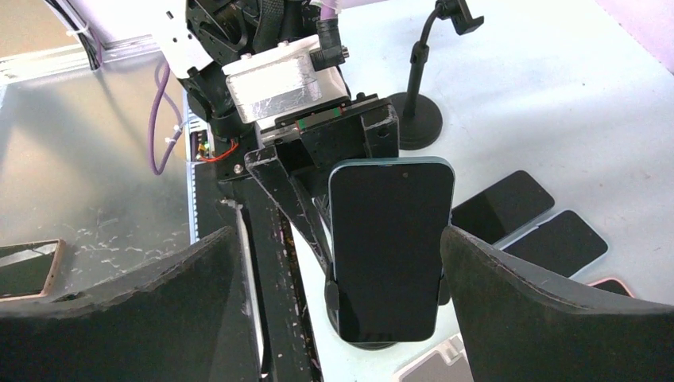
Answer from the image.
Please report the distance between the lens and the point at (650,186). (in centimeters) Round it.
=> Roughly 50 cm.
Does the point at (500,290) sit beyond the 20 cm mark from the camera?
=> No.
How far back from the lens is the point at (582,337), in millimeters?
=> Roughly 62 mm.
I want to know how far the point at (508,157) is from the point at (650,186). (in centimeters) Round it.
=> Roughly 20 cm.
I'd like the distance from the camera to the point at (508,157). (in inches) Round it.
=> Roughly 21 in.
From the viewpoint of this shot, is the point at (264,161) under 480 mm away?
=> Yes.
